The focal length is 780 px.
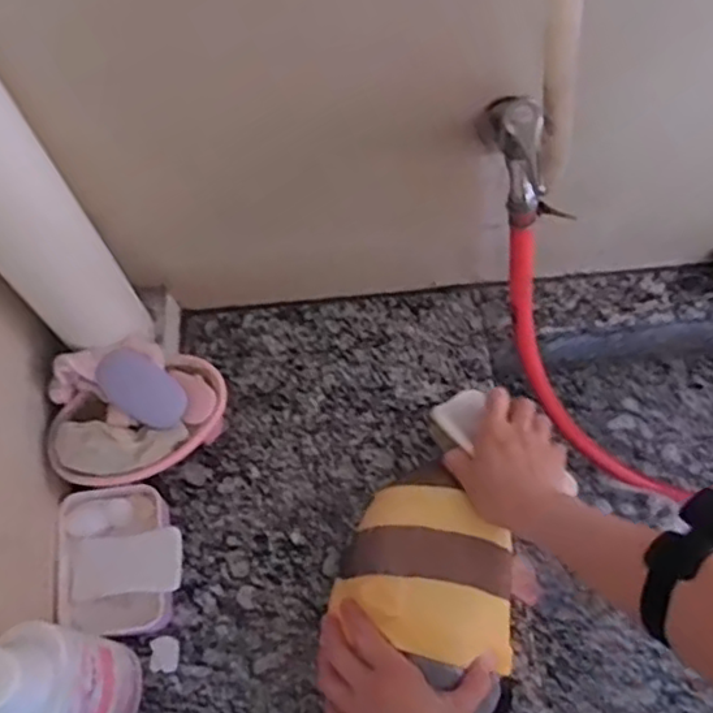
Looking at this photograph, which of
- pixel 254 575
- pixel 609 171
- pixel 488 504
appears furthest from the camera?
pixel 609 171

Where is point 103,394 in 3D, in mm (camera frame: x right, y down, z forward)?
(-219, 34, 683)

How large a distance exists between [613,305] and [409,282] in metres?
0.21

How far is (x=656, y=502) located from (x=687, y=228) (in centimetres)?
43.5

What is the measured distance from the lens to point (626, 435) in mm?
891

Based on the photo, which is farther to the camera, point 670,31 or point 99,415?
point 670,31

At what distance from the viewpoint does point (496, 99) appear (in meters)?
0.56

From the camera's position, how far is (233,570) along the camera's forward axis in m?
0.69

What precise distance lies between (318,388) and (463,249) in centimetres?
19.4

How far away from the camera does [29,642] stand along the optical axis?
0.50m

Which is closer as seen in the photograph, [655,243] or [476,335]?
[476,335]

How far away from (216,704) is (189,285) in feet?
1.27

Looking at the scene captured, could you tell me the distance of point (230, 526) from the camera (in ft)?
2.33

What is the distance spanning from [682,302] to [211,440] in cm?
49.4

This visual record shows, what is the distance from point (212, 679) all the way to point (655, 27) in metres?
0.88

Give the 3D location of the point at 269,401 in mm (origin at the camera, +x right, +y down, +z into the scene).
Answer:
(-84, 45, 761)

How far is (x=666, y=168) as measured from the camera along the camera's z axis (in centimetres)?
104.8

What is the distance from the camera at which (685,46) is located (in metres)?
0.95

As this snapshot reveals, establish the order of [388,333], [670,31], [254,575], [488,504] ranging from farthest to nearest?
[670,31]
[388,333]
[254,575]
[488,504]

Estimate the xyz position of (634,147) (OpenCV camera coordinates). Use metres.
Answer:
(0.367, -0.274, 1.045)

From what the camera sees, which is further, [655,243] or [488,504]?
[655,243]

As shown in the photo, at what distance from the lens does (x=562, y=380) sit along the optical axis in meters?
0.93

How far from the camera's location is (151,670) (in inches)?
25.76
